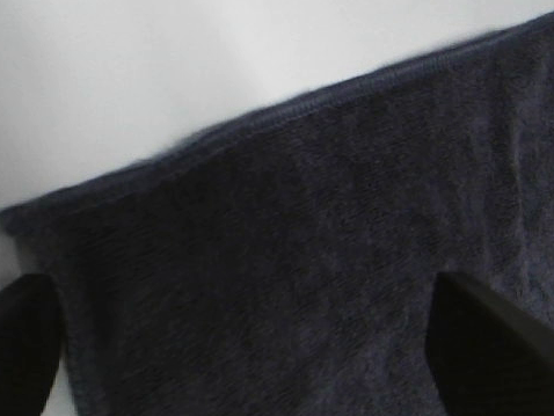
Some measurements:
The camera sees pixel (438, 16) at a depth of 21.0 centimeters.
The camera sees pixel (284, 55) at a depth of 16.8 centimeters.
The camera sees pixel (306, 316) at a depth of 16.9 centimeters.
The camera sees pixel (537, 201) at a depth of 24.1 centimeters.
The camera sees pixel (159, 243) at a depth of 14.2 centimeters.
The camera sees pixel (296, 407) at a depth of 16.6 centimeters.
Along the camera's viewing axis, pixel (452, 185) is 20.8 centimeters out.
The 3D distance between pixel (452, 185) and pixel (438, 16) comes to 6.2 centimeters.
